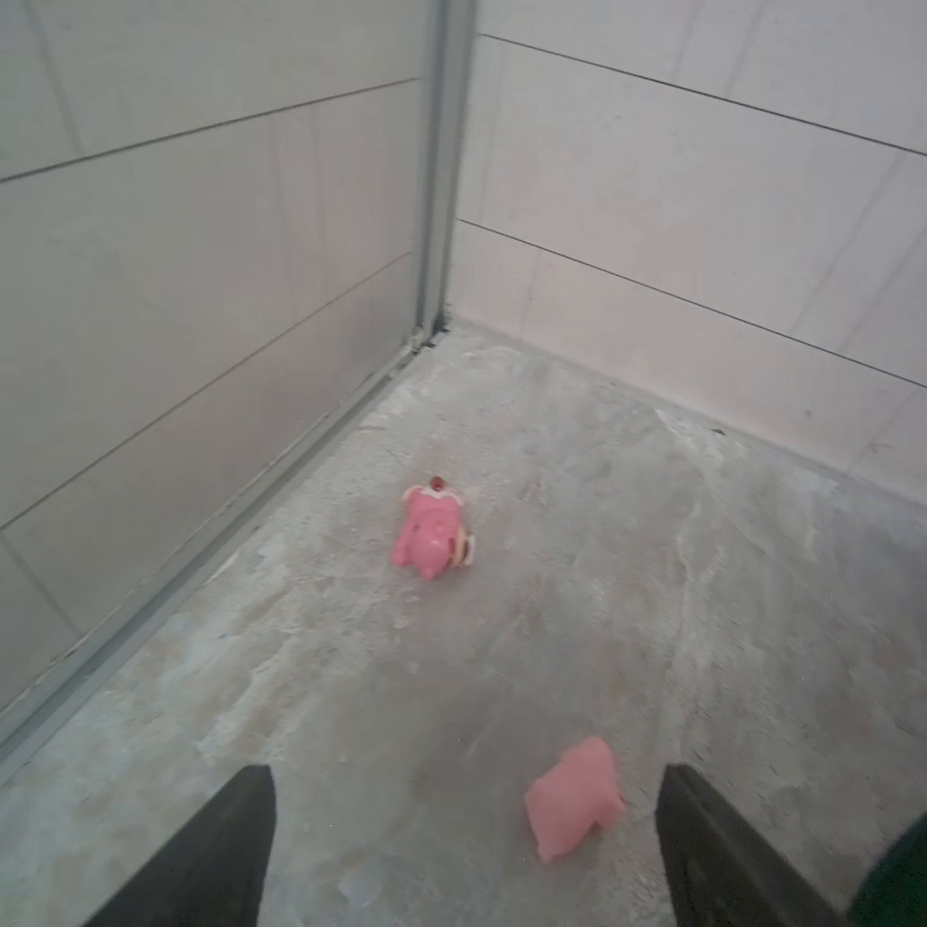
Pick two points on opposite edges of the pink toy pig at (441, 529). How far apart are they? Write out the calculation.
Physical size ≈ 4.2 cm
Edge pixels: (403, 522), (470, 535)
Size in pixels = √((470 − 403)² + (535 − 522)²) = 68 px
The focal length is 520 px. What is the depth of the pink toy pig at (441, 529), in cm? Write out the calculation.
Distance from the camera = focal length × physical size ÷ size in pixels = 520 × 4.2 ÷ 68 = 32.1 cm
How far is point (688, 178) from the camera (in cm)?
40.2
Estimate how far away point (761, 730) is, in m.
0.26
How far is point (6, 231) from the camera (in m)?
0.18
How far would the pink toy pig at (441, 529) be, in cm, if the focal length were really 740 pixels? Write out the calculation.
Distance from the camera = focal length × physical size ÷ size in pixels = 740 × 4.2 ÷ 68 = 45.7 cm
